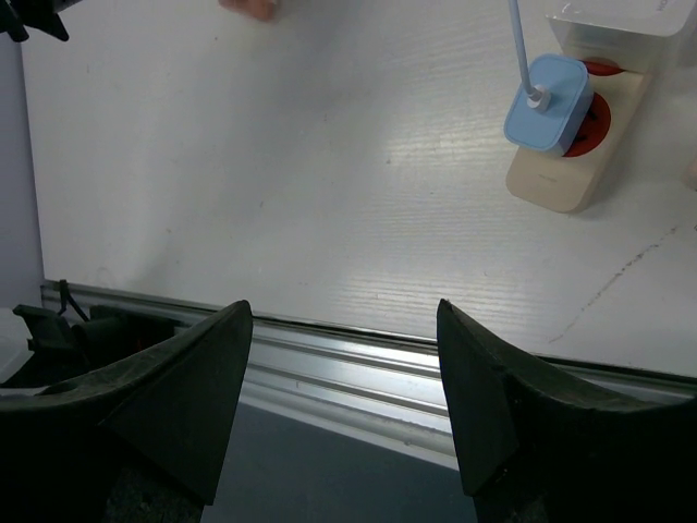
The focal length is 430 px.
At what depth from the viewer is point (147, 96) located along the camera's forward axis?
515 millimetres

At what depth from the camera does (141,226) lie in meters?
0.55

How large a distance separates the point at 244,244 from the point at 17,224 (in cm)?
53.9

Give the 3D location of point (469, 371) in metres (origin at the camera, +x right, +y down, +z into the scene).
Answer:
(0.027, 0.027, 0.102)

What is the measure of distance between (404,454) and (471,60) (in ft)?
1.01

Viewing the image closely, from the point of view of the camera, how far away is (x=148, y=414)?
3.10 inches

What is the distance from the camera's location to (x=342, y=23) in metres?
0.35

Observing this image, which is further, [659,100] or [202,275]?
[202,275]

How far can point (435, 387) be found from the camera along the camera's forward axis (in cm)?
33.3

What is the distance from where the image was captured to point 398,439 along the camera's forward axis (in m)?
0.36

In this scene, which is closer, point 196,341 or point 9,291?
point 196,341

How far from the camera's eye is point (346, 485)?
393 millimetres

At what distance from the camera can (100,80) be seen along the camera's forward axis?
22.53 inches

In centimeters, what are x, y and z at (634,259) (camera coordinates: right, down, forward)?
(16.5, 0.0, 25.2)

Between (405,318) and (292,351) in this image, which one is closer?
(405,318)

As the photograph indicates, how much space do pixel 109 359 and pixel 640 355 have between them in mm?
562

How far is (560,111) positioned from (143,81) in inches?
19.68

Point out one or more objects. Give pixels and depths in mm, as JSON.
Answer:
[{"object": "beige socket block", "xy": [555, 180], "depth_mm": 246}, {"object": "light blue adapter", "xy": [548, 104], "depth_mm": 198}]
